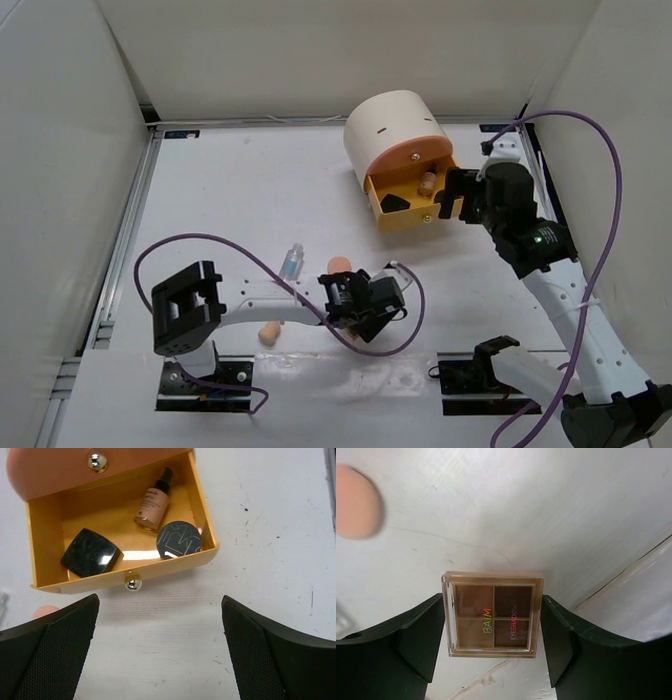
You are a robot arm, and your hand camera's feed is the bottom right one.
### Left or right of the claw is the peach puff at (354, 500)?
left

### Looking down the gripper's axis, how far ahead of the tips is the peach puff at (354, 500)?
73 millimeters

